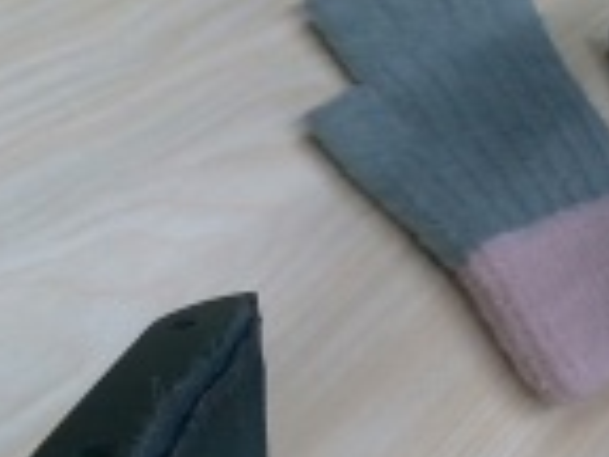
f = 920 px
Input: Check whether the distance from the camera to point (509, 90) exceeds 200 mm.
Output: Yes.
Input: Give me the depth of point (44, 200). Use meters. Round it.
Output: 0.25 m.
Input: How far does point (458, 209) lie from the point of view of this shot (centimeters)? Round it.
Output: 27 cm.
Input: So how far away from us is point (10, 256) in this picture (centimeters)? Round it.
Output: 24 cm.
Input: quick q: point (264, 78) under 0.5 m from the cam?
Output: Yes.
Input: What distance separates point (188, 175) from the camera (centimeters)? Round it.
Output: 26 cm.
